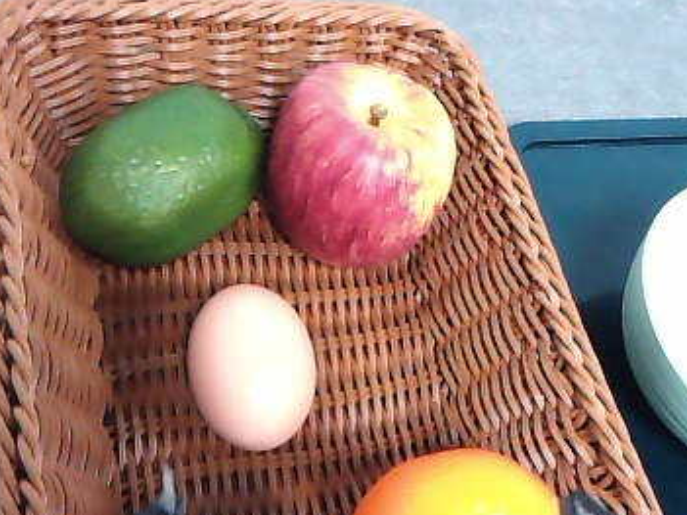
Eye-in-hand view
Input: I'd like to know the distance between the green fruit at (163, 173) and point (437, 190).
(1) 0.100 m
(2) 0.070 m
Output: 1
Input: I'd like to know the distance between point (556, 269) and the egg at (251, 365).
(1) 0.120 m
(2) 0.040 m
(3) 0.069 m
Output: 1
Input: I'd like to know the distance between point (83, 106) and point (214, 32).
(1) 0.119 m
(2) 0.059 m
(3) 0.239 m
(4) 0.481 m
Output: 2
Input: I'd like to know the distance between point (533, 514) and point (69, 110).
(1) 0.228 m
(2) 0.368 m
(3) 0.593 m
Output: 1
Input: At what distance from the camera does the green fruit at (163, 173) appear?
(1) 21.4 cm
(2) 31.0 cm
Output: 2
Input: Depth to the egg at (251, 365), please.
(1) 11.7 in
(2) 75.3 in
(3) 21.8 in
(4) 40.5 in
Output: 1
